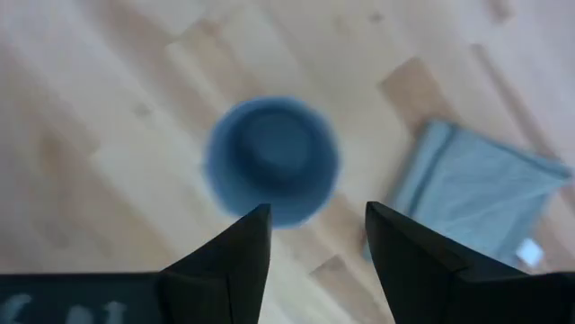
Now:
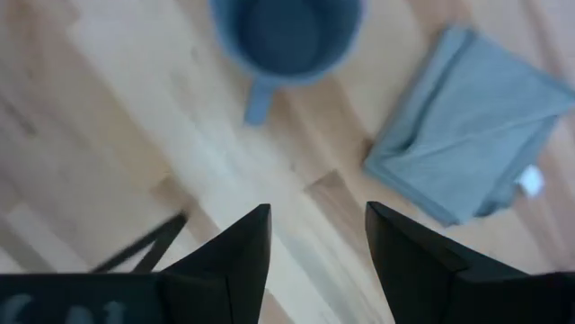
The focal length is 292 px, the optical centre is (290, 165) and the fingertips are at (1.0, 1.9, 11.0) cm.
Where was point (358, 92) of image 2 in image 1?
[351, 185]
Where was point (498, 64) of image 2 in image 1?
[483, 153]
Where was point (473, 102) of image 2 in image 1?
[465, 187]
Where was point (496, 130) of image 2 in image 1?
[490, 210]
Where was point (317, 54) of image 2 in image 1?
[308, 163]
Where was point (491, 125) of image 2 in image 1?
[484, 206]
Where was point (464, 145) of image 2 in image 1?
[460, 225]
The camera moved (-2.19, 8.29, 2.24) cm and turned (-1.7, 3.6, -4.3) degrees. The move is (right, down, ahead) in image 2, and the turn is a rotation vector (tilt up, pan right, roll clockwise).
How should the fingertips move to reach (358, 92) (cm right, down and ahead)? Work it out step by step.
In image 1: (351, 185)
Lens distortion: small
With the camera's turn undone = (351, 185) rotated by (1.7, -3.6, 4.3) degrees = (331, 180)
Disparity in y = 180 − 92 = 88 px
Pixels from centre = 180 − 165 = 15 px
Depth = (focal length × move down − pixels from centre × move ahead) ÷ disparity = (292 × 8.29 − 15 × 2.24) ÷ 88 = (2420.68 − 33.6) ÷ 88 = 2387.08 ÷ 88 = 27.1 cm
Right of the camera = (x − centre x) × depth ÷ focal length = (358 − 290) × 27.1 ÷ 292 = 6.3 cm
Down from the camera = (y − centre y) × depth ÷ focal length = (92 − 165) × 27.1 ÷ 292 = -6.8 cm
From the fingertips = (right, down, depth) − fingertips = (6.3, -6.8, 27.1) − (1.0, 1.9, 11.0) = (5.3, -8.7, 16.1) cm
Between the fingers? no
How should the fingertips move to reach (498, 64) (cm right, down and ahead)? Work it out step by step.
In image 1: (483, 153)
Lens distortion: small
With the camera's turn undone = (483, 153) rotated by (1.7, -3.6, 4.3) degrees = (458, 158)
Disparity in y = 158 − 64 = 94 px
Pixels from centre = 158 − 165 = -7 px
Depth = (focal length × move down − pixels from centre × move ahead) ÷ disparity = (292 × 8.29 − (-7) × 2.24) ÷ 94 = (2420.68 − (-15.68)) ÷ 94 = 2436.36 ÷ 94 = 25.9 cm
Right of the camera ≈ 18.7 cm
Down from the camera ≈ -9.1 cm
From the fingertips = (right, down, depth) − fingertips = (18.7, -9.1, 25.9) − (1.0, 1.9, 11.0) = (17.7, -11.0, 14.9) cm
Between the fingers? no
